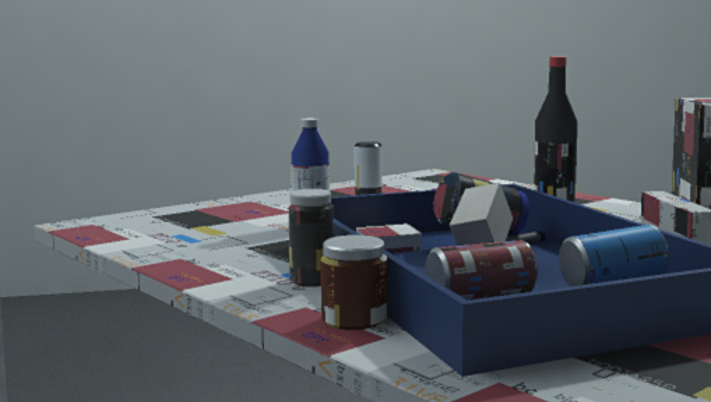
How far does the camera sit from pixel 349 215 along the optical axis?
4.760 feet

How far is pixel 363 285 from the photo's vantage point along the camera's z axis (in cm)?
101.5

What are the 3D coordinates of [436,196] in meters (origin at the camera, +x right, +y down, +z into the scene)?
(0.129, -0.008, 1.394)

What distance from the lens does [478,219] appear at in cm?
116.9

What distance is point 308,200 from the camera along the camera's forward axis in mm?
1178

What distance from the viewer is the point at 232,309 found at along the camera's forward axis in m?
1.117

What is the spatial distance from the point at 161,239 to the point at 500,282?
68.6cm

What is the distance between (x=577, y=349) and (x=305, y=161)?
698 mm

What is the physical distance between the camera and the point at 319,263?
1194mm

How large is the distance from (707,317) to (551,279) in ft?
0.854

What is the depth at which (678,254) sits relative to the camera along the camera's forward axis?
113.5cm

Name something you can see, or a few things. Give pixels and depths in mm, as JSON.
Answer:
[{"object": "can", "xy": [613, 256], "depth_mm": 1026}, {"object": "bottle", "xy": [556, 138], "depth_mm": 1515}, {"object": "box", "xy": [703, 148], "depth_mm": 1399}]

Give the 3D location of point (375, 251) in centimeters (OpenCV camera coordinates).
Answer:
(2.3, 5.9, 101.9)

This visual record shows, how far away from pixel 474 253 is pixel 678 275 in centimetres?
23.0

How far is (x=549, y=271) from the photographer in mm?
1248
